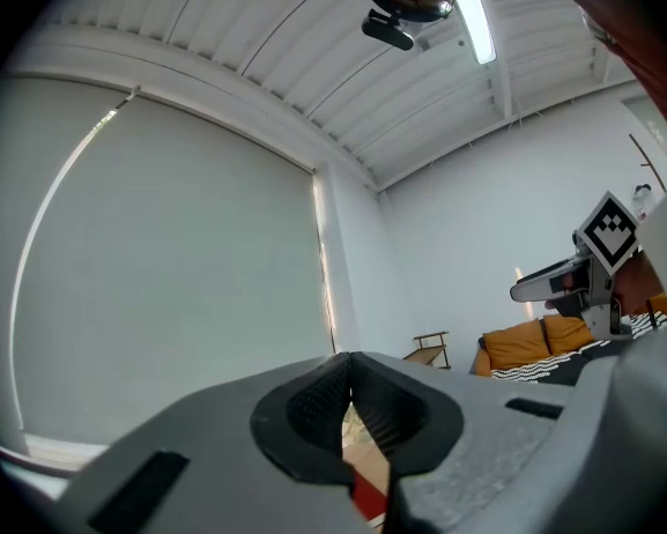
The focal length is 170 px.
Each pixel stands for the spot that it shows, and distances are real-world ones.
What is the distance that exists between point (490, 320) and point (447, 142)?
81.43 inches

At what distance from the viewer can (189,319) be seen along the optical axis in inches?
24.74

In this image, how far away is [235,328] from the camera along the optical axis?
2.509 ft

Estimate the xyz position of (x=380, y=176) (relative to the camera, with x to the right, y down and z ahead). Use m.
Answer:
(0.640, -1.258, 2.188)

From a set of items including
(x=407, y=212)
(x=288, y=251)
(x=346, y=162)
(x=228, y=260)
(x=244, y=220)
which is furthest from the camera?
(x=407, y=212)

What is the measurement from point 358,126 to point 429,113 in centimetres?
80.2

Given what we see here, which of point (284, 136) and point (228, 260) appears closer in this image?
point (228, 260)

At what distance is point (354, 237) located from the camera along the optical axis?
1458 mm

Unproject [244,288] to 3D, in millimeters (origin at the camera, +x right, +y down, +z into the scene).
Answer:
(-470, 112, 870)

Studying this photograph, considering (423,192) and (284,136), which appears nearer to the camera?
(284,136)

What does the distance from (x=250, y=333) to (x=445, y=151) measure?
2.610 meters

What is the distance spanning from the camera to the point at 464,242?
1.562 metres

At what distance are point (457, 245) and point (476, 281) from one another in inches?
17.10

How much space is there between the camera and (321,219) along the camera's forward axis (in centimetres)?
150.6

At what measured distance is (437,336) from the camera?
1.574m

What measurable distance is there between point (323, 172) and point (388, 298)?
4.567 ft

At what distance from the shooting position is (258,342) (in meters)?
0.822

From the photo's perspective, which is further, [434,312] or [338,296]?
[434,312]

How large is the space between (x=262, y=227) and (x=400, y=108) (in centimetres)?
178.4

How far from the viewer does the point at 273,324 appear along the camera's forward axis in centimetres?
92.3

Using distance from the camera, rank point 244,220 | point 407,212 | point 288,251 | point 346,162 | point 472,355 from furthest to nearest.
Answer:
point 407,212, point 346,162, point 472,355, point 288,251, point 244,220

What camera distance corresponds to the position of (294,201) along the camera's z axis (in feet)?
4.497

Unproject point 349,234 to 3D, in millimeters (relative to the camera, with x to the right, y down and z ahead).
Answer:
(133, -274, 1424)
